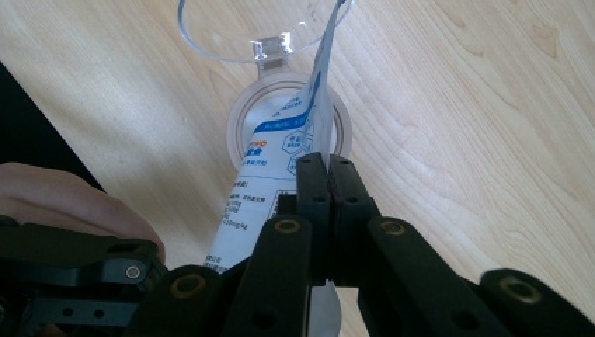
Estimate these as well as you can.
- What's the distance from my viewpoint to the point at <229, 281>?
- About 6.4 cm.
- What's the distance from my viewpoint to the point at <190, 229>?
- About 27.7 cm.
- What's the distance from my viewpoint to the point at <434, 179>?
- About 29.6 cm.
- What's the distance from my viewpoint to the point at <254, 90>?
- About 18.6 cm.
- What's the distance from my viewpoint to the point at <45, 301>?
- About 10.7 cm.
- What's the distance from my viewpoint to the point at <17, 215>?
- About 13.5 cm.
